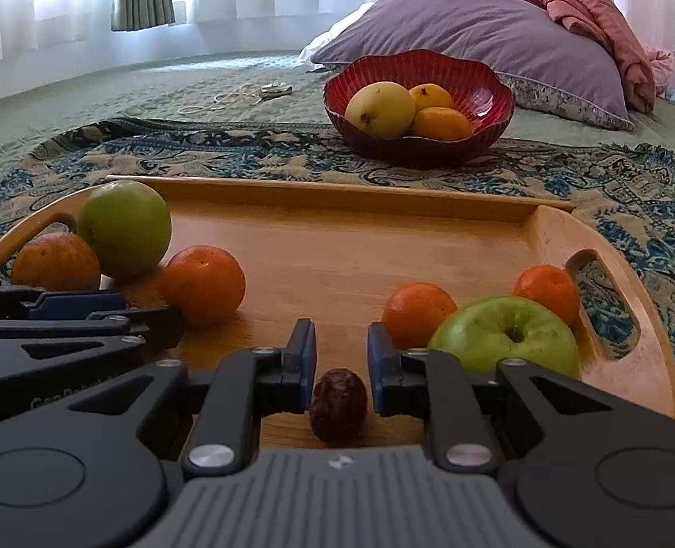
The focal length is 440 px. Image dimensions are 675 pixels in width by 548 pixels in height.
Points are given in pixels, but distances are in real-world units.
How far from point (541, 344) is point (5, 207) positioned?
0.46 m

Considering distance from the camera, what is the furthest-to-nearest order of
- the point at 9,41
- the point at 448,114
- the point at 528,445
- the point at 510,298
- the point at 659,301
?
the point at 9,41 > the point at 448,114 > the point at 659,301 > the point at 510,298 > the point at 528,445

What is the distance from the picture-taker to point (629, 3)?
1074 mm

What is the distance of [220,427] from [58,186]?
1.402ft

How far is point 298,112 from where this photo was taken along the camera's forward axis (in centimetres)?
63.4

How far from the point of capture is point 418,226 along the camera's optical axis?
0.984 feet

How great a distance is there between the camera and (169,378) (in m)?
0.08

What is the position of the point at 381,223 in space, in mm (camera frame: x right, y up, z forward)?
(30, 34, 302)

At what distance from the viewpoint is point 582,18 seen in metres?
0.70

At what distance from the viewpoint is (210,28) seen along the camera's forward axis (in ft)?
4.90

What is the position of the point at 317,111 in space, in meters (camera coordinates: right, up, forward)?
(-0.031, 0.244, 0.636)

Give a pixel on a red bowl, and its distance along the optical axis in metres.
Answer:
(490, 89), 0.464 metres

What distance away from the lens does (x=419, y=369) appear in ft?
0.33

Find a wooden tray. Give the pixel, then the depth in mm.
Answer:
(348, 237), 288 mm

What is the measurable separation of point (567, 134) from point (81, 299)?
63.0 centimetres

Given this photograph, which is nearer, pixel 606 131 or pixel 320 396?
pixel 320 396

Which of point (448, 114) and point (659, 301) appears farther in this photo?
point (448, 114)

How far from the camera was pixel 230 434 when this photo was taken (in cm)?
6.6

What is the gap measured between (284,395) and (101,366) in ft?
0.18
